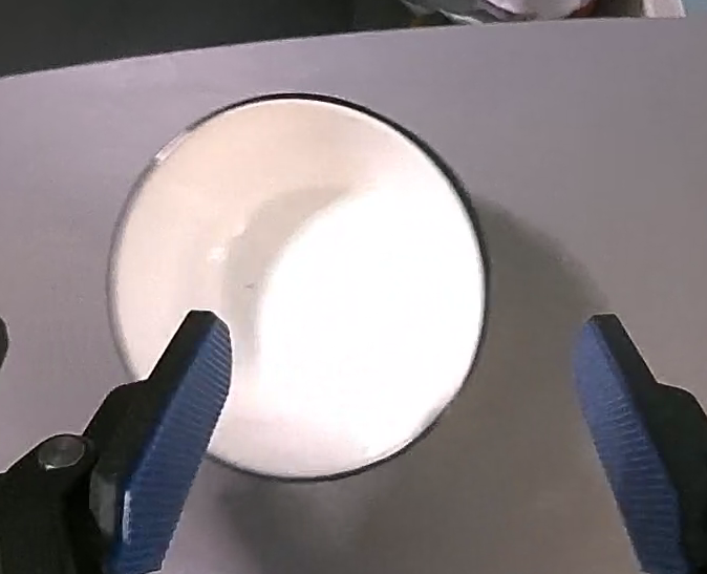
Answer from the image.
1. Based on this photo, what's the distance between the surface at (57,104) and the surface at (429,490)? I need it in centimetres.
My estimate is 23.4 cm.
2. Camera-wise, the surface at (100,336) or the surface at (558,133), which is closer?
the surface at (558,133)
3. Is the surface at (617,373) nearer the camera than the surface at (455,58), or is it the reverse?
The surface at (617,373), it seems.
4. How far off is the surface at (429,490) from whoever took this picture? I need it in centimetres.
Close to 24.5 cm.
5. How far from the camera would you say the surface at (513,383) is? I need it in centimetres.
23.7 cm.
